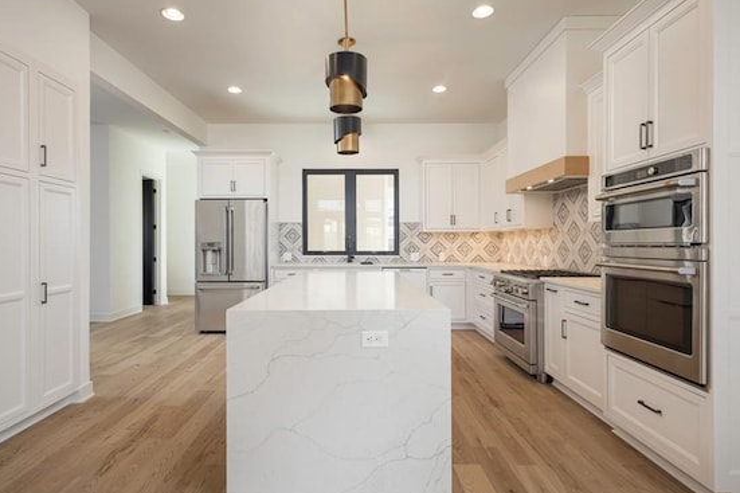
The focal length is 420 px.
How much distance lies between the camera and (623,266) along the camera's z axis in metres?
2.28

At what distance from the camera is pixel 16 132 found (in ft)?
8.34

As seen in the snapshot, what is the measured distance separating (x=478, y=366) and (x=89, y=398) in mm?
3217

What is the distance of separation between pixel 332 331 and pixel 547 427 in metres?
1.72

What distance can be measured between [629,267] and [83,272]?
366cm

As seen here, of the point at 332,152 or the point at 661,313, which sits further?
the point at 332,152

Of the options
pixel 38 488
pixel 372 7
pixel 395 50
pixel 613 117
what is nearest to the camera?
pixel 38 488

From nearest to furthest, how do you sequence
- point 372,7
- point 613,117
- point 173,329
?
point 613,117 < point 372,7 < point 173,329

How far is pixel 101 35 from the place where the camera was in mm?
3630

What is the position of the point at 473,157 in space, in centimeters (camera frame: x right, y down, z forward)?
(144, -123, 579)

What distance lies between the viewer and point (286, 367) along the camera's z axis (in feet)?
5.78

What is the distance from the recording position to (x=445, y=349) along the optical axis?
1.75m

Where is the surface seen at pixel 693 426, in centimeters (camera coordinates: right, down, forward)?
(146, 81, 185)

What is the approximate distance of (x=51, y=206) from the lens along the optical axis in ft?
9.29

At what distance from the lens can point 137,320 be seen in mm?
6284

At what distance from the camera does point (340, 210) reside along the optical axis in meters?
6.21

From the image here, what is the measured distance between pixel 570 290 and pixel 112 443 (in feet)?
10.3

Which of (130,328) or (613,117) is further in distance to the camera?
(130,328)

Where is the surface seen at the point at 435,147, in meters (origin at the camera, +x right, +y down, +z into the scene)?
(0.98, -1.47, 6.19)

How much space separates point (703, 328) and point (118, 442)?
10.1 feet

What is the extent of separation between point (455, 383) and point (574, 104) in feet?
8.11

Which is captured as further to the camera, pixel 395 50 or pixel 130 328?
pixel 130 328

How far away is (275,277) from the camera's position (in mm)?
5692
